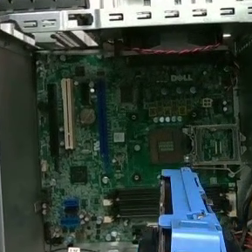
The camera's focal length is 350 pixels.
Depth ordering question: the spot at pixel (199, 236) in front of the spot at pixel (55, 171) relative to the camera? (Y/N) -> Y
The spot at pixel (33, 241) from the spot at pixel (220, 157), distance? Roughly is fine. -> The distance separating the spot at pixel (33, 241) and the spot at pixel (220, 157) is roughly 24 centimeters.
How far away from the viewer does the spot at pixel (33, 241) sit? Roughly is fine. -> The distance from the camera to the spot at pixel (33, 241) is 42 centimeters.
Work out how far the spot at pixel (64, 232) is from the camera's viewpoint. Roughly is fine. -> Seen from the camera, the spot at pixel (64, 232) lies at a depth of 44 centimeters.
